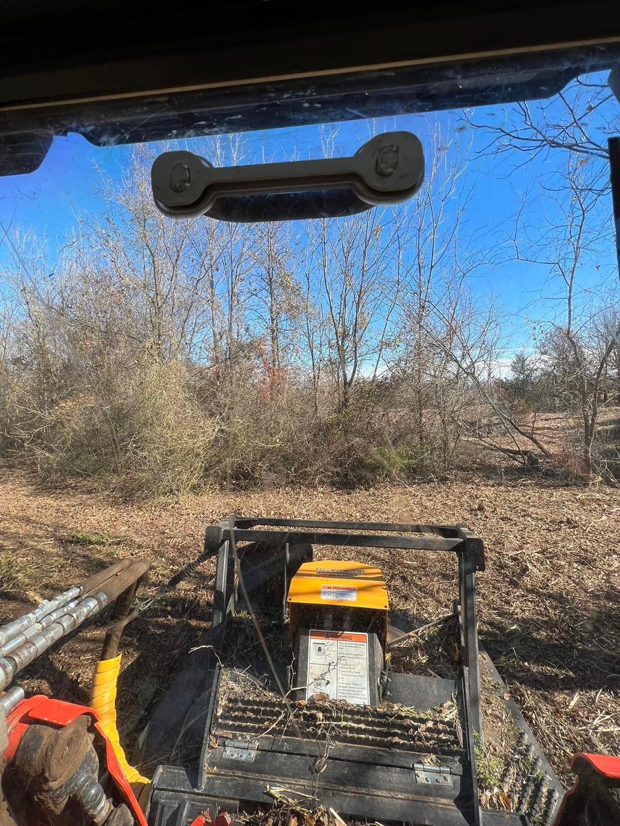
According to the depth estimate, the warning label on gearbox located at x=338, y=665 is 5.5 ft from the camera.
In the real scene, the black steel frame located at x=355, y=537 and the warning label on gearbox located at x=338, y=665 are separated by 1.5 ft, point to point.
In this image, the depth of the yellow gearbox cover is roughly 6.0 ft.
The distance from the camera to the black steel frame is 6.3 ft.
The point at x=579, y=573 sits 6.2 ft from the camera.
